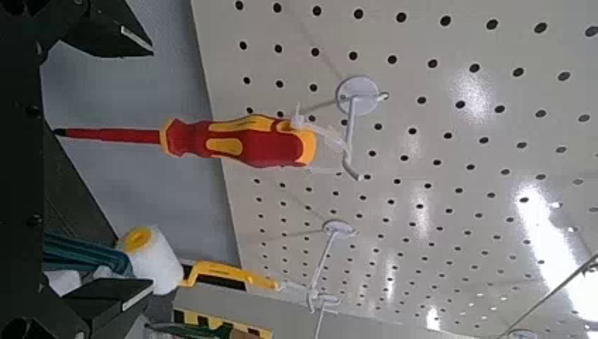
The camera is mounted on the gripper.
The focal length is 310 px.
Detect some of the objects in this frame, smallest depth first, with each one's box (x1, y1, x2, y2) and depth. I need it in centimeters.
1. teal plastic object: [44, 232, 133, 277], 20.0 cm
2. white metal hook: [336, 76, 389, 181], 24.3 cm
3. white paint roller: [117, 226, 183, 295], 29.3 cm
4. yellow handled tool: [179, 261, 282, 291], 31.6 cm

